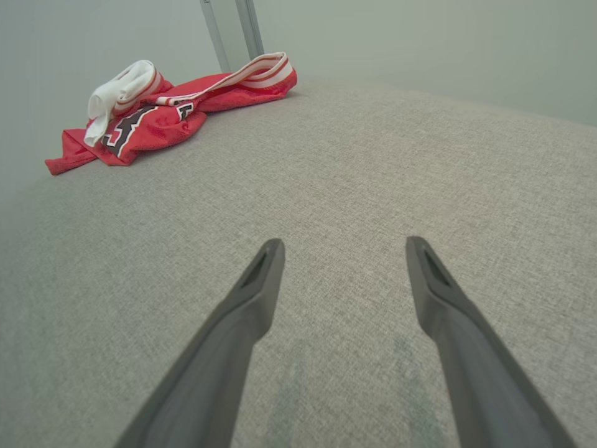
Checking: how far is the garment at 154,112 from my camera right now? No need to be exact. 33 cm
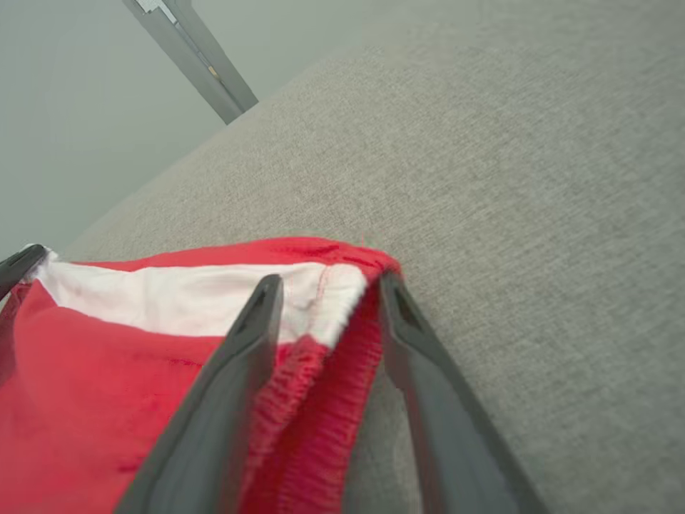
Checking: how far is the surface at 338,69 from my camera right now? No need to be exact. 28 cm
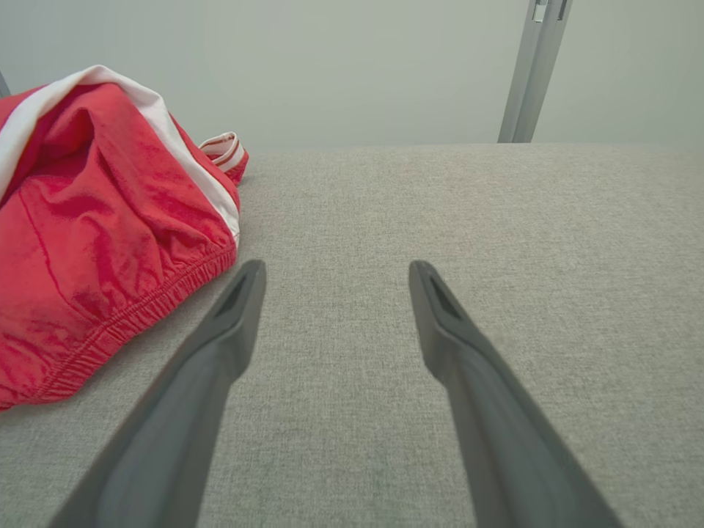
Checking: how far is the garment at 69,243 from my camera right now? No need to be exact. 16 cm
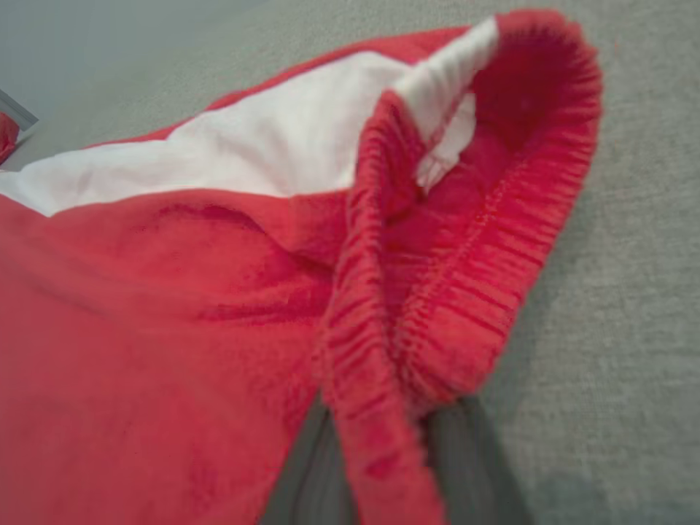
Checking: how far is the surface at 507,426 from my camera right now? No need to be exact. 7 cm
